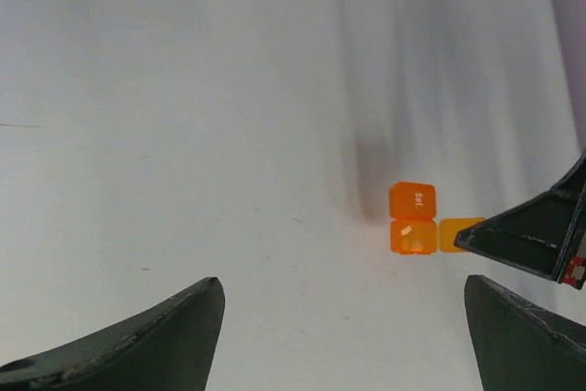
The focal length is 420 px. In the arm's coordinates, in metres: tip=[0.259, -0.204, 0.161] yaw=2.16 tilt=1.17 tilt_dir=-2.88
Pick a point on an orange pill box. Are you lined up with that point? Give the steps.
Orange pill box: at (411, 194)
Spot straight below the gripper: (198, 298)
Gap right in the image ≈ 0.154 m
Gap up in the image ≈ 0.086 m
Image right, in the arm's axes = (cos(yaw), sin(yaw)) = (cos(2.16), sin(2.16)) = (-0.556, 0.831)
Image up, in the arm's axes = (-sin(yaw), cos(yaw)) = (-0.831, -0.556)
Move = gap right × image right + gap up × image up = 0.154 × (-0.556, 0.831) + 0.086 × (-0.831, -0.556) = (-0.157, 0.080) m
New position = tip + move = (0.259, -0.204) + (-0.157, 0.080) = (0.102, -0.124) m
Length of the move = √((-0.157)² + 0.080²) = 0.176 m
Lined up (within 0.02 m)? 0.176 ≥ 0.02, so no
